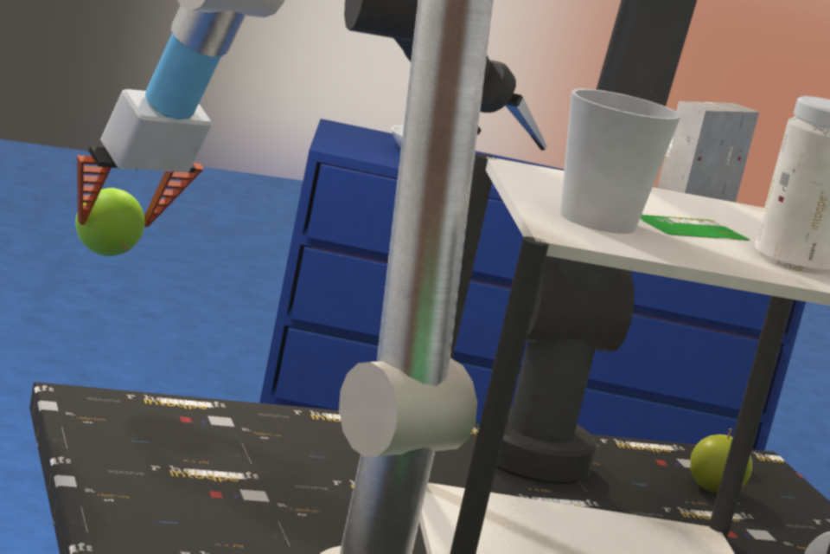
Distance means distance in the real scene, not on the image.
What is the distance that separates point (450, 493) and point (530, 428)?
148mm

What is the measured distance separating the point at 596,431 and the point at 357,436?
193.4cm

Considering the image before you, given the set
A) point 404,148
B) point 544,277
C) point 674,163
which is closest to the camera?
point 404,148

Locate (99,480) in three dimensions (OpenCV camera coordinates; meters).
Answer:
(-0.271, 0.175, 1.566)

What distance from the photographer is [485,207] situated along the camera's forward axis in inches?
63.51

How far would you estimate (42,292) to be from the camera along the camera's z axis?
179.94 inches

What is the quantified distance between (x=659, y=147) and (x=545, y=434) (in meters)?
0.463

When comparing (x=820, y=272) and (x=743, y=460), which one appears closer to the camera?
(x=820, y=272)

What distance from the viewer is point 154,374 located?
4.173 m

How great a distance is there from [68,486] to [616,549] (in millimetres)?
486

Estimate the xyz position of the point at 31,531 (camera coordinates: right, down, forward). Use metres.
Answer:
(-0.689, 0.456, 3.275)

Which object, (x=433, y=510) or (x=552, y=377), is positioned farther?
(x=552, y=377)

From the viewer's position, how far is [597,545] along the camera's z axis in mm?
1632

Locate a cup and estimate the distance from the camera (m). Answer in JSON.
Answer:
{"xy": [613, 157], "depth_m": 1.397}

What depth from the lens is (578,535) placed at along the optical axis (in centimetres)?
164.5

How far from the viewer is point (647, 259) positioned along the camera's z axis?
136.2 cm

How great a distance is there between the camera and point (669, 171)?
3.249 metres

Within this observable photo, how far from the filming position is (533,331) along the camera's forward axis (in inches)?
68.79
